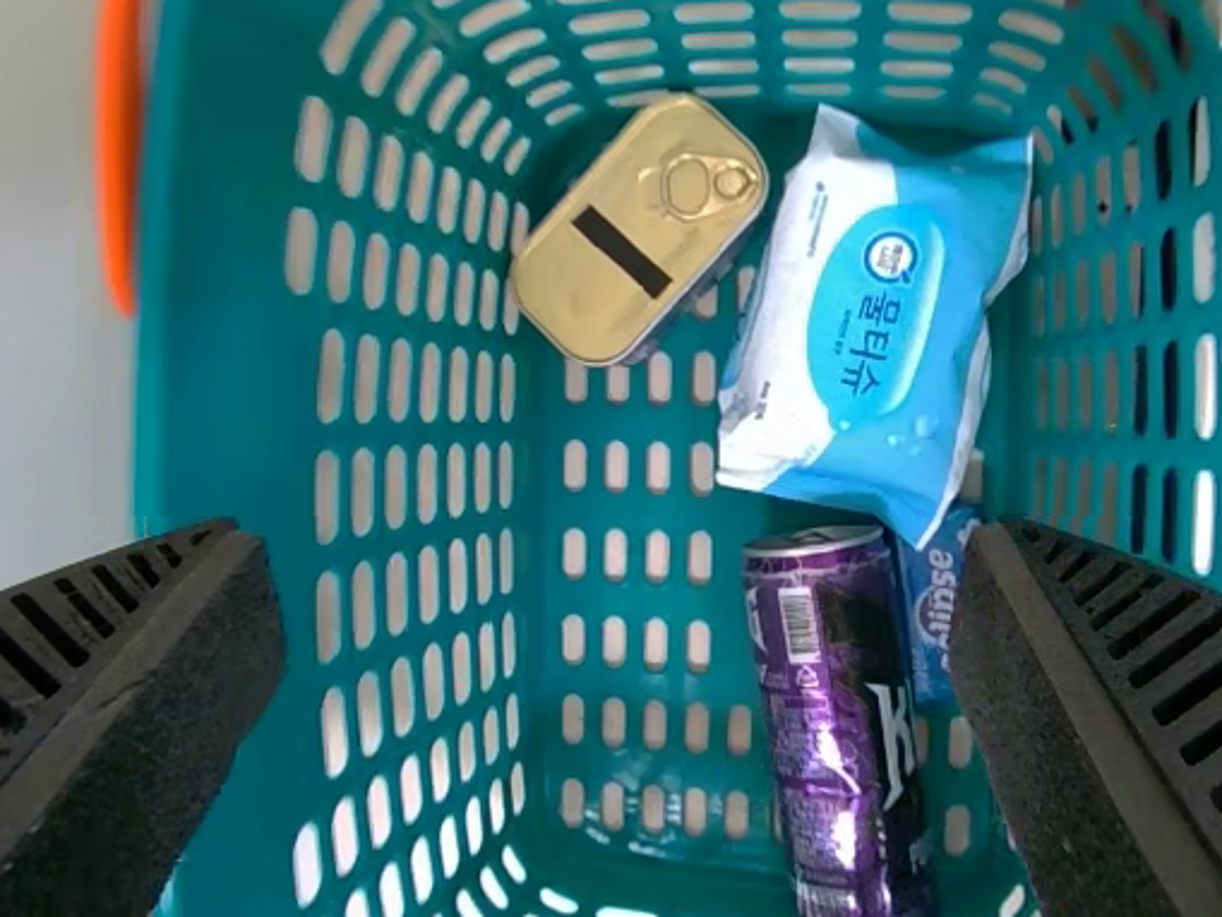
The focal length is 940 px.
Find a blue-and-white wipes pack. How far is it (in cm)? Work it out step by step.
Position in the image: (860, 363)
Edges: (821, 501), (927, 157)
Size in pixels = sqrt((927 - 821)**2 + (501 - 157)**2) = 360 px
Actual size ~ 12.9 cm
Distance = focal length * actual size / size in pixels = 940 * 12.9 / 360 = 33.7 cm
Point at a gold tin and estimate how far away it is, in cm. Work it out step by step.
Position in the image: (659, 214)
Edges: (549, 340), (733, 128)
Size in pixels = sqrt((733 - 549)**2 + (340 - 128)**2) = 281 px
Actual size ~ 9.9 cm
Distance = focal length * actual size / size in pixels = 940 * 9.9 / 281 = 33.1 cm
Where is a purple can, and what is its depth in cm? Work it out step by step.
Position in the image: (822, 598)
Edges: (771, 753), (912, 734)
Size in pixels = sqrt((912 - 771)**2 + (753 - 734)**2) = 142 px
Actual size ~ 5.1 cm
Distance = focal length * actual size / size in pixels = 940 * 5.1 / 142 = 33.8 cm
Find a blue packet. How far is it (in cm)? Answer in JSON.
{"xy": [930, 572], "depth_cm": 35.4}
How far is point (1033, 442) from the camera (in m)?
0.338
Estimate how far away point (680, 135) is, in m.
0.330
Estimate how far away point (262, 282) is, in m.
0.224
